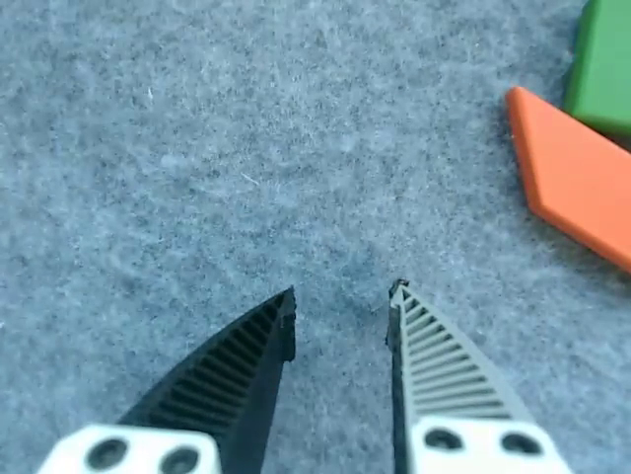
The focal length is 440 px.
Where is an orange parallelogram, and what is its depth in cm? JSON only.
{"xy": [575, 172], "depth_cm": 11.9}
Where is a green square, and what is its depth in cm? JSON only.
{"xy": [598, 88], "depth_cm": 11.9}
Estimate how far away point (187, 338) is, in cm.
13.3
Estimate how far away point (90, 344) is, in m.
0.135
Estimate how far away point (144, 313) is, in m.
0.134
